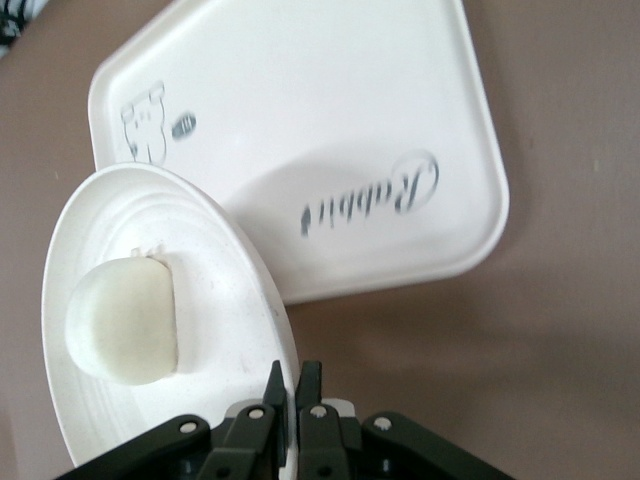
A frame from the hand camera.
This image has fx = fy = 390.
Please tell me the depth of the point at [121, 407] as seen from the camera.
23.4 cm.
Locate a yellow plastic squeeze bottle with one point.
Not in view.
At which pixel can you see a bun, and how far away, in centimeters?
[122, 321], 17.9 cm
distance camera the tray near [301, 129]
23.5 cm.
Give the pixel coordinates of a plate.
[210, 300]
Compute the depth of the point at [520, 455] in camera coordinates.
17.9 cm.
